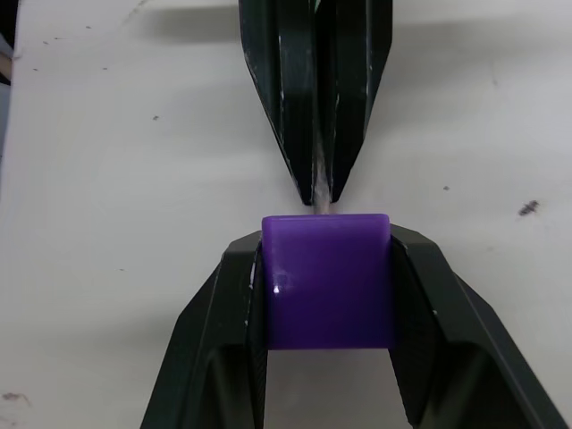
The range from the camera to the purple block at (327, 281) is 0.077 m.
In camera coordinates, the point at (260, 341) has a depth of 0.068 m.
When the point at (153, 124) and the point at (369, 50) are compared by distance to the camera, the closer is the point at (369, 50).
